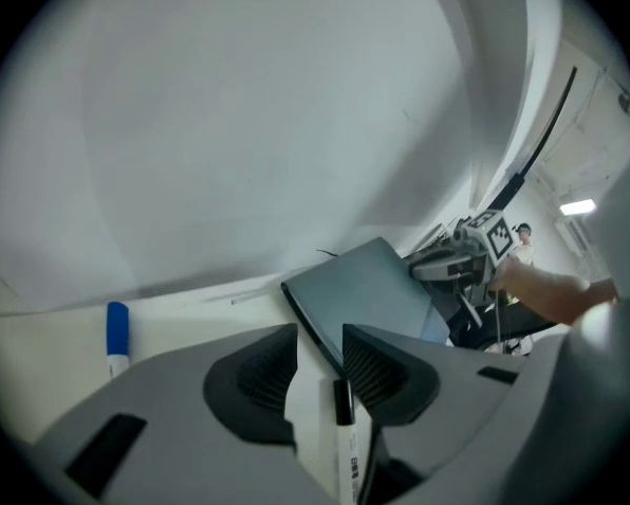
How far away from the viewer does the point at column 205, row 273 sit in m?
0.399 metres
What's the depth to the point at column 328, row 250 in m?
0.688 metres
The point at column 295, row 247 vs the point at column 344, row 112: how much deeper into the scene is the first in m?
0.295 metres
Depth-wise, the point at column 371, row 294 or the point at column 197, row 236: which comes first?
the point at column 371, row 294
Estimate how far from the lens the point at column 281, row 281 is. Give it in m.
0.177 metres
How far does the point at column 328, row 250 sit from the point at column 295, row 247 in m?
0.196 metres
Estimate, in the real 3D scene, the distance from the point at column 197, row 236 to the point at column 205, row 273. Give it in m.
0.149 metres
